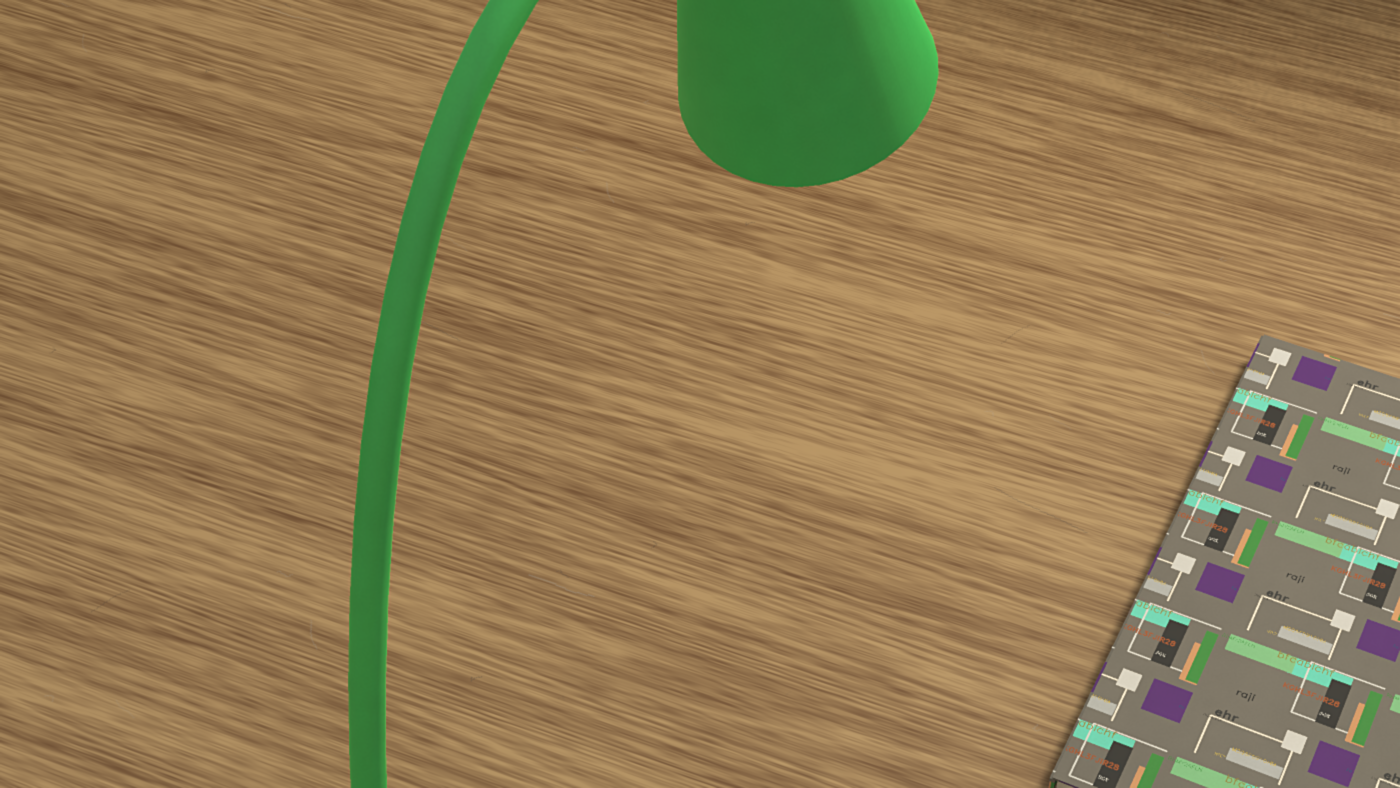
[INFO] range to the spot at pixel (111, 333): 1023 mm
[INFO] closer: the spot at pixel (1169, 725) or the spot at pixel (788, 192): the spot at pixel (1169, 725)
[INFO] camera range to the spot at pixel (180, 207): 1078 mm
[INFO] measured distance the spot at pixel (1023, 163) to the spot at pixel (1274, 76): 137 mm
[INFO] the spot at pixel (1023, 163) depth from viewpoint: 1103 mm
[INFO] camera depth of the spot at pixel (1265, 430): 973 mm
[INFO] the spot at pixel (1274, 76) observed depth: 1147 mm
